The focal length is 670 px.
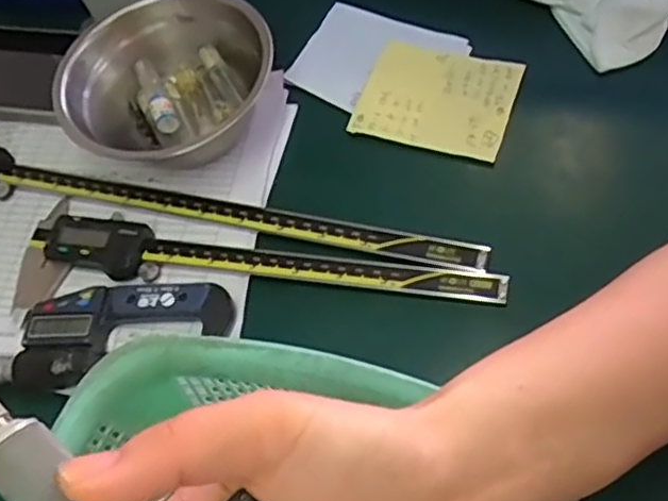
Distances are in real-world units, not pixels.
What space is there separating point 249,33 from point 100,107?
100 mm

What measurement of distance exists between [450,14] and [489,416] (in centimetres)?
35.4

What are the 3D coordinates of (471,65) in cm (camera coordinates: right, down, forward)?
(8.8, -11.6, 43.0)

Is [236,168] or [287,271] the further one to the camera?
[236,168]

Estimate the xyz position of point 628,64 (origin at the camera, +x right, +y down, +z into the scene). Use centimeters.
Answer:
(18.2, -11.4, 40.9)

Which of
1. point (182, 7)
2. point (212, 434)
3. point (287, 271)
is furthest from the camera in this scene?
point (182, 7)

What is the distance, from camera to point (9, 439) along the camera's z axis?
0.18 m

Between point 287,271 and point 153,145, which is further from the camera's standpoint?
point 153,145

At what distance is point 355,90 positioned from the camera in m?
0.44

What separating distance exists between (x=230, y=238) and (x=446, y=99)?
0.16 meters

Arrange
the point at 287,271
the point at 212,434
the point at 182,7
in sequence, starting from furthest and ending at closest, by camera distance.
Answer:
the point at 182,7 → the point at 287,271 → the point at 212,434

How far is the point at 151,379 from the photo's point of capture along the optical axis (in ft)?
0.99

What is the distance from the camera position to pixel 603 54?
414 millimetres

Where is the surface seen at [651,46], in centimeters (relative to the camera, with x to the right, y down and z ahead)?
(19.6, -12.5, 40.9)

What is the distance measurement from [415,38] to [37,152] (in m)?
0.26

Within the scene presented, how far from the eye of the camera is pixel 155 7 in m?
0.42

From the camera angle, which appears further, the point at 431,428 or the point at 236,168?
the point at 236,168

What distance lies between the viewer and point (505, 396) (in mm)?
201

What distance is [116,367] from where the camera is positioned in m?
0.30

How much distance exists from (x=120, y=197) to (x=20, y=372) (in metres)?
0.12

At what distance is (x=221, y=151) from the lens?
429 millimetres

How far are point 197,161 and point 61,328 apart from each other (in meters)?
0.13

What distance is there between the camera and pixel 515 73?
16.58 inches
